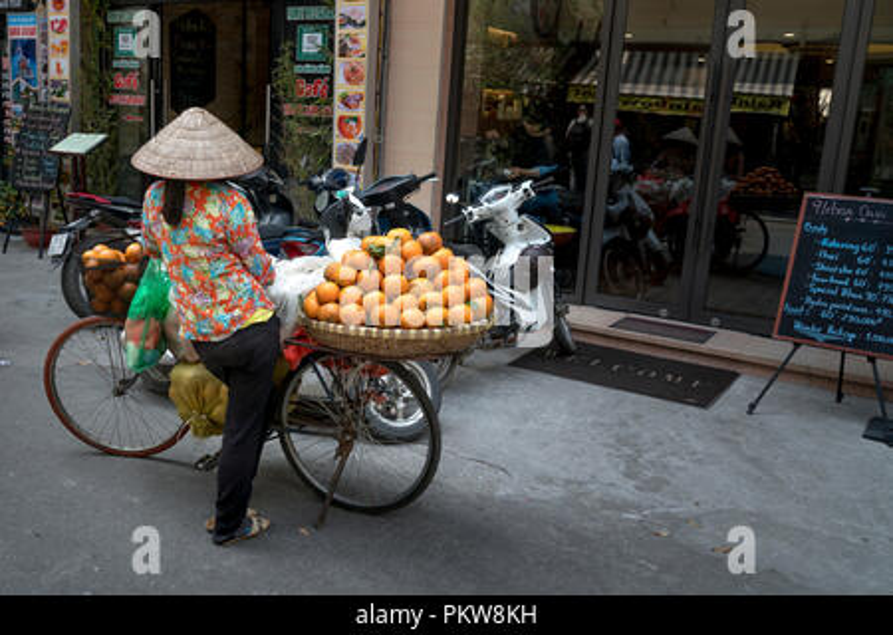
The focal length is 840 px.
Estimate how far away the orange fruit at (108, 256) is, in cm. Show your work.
Edge pixels: (97, 255), (123, 256)
Actual size ≈ 12.4 cm
Apparent size = √((123 - 97)² + (256 - 255)²) = 26 px
Depth = focal length × actual size / apparent size = 840 × 12.4 / 26 = 400.6 cm
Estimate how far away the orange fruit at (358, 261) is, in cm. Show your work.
Edge pixels: (343, 254), (375, 267)
Actual size ≈ 15.1 cm
Apparent size = √((375 - 343)² + (267 - 254)²) = 35 px
Depth = focal length × actual size / apparent size = 840 × 15.1 / 35 = 362.4 cm
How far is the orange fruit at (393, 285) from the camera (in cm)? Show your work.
Edge pixels: (381, 286), (408, 286)
Actual size ≈ 11.7 cm
Apparent size = 408 - 381 = 27 px
Depth = focal length × actual size / apparent size = 840 × 11.7 / 27 = 364.0 cm
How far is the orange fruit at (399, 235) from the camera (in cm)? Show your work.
Edge pixels: (387, 232), (412, 238)
Actual size ≈ 12.0 cm
Apparent size = √((412 - 387)² + (238 - 232)²) = 26 px
Depth = focal length × actual size / apparent size = 840 × 12.0 / 26 = 387.7 cm
